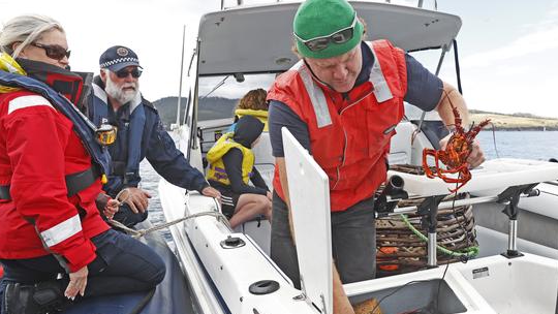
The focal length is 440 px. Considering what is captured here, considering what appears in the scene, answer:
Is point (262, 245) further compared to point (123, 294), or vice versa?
point (262, 245)

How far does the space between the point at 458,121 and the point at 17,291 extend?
6.14 ft

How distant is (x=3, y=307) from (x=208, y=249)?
2.99 feet

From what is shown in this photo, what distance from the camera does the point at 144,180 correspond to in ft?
42.3

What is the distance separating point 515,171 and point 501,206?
1.37 m

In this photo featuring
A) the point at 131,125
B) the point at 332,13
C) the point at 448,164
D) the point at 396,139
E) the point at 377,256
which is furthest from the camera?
the point at 396,139

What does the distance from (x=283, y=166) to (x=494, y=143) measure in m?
1.26

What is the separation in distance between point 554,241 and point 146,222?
284 centimetres

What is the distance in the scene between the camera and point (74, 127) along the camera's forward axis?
1.68 m

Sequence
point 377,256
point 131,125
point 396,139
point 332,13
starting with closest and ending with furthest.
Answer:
point 332,13 < point 377,256 < point 131,125 < point 396,139

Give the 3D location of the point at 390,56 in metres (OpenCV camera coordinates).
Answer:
(0.45, -0.41, 1.80)

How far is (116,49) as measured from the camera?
9.42 feet

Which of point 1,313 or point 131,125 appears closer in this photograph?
point 1,313

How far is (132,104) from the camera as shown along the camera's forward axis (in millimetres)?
2925

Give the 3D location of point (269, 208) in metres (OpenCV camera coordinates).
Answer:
(-0.07, 0.38, 3.29)

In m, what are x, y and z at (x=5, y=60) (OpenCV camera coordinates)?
(-1.01, -0.36, 1.60)

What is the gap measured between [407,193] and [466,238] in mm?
849

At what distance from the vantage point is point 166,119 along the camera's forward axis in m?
5.26

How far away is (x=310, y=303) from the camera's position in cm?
144

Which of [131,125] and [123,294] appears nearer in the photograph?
[123,294]

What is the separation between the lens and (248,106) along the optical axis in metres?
3.60

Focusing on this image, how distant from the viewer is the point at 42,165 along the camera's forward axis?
1.50 m

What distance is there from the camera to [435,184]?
67.6 inches
